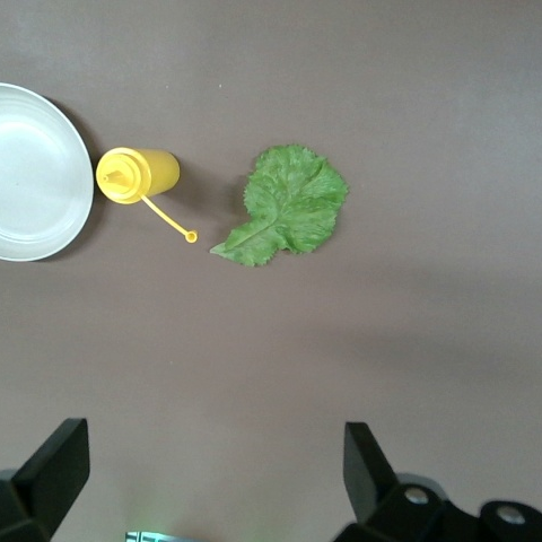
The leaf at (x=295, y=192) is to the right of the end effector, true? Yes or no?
Yes
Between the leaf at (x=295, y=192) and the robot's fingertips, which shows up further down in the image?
The robot's fingertips
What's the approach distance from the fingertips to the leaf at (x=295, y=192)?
~13.7 inches
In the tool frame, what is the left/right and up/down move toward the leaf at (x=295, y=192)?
Right: 2.6 inches and up: 4.4 inches
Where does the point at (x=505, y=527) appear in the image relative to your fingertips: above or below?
Below
